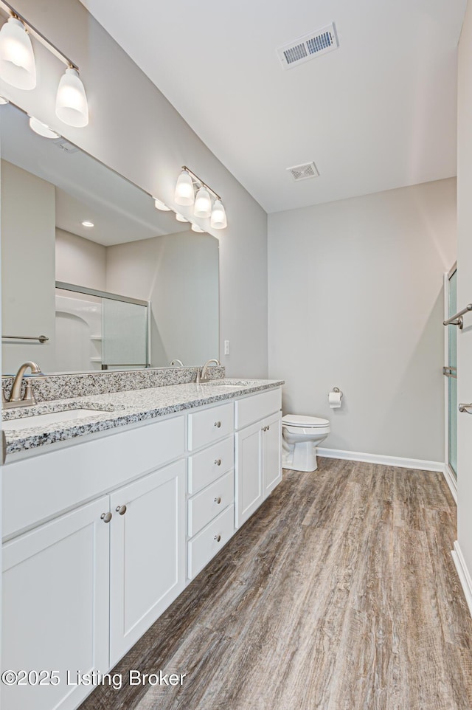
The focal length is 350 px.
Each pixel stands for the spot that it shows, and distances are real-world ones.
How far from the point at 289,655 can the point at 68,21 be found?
2.55 m

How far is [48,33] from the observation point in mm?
1372

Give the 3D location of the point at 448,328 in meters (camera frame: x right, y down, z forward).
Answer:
(1.67, -0.21, 2.78)

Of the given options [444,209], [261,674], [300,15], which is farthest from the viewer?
[444,209]

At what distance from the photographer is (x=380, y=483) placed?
2.69m

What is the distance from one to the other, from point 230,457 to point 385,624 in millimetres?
868

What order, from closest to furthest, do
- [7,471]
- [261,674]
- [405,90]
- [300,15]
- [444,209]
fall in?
[7,471], [261,674], [300,15], [405,90], [444,209]

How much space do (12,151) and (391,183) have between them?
2826 millimetres

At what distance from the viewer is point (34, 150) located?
4.38ft

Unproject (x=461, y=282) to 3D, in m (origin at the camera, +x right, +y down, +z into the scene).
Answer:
(1.06, -0.34, 1.66)

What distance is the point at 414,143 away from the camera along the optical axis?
8.07 feet

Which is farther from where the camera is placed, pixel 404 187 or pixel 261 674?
pixel 404 187

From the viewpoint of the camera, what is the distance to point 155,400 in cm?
140

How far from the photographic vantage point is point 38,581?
2.65 ft

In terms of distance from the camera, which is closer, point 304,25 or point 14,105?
point 14,105

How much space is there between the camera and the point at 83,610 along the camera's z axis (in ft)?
3.00

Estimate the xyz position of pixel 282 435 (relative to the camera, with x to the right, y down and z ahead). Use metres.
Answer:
(0.40, 0.69, 3.01)

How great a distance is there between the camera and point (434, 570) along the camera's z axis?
1637 mm

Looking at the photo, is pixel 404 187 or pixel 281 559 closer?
pixel 281 559

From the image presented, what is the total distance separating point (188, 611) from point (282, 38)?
2.58 m

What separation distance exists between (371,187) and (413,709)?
10.8 ft

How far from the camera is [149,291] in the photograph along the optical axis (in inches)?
76.0

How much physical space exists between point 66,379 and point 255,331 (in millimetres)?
2088
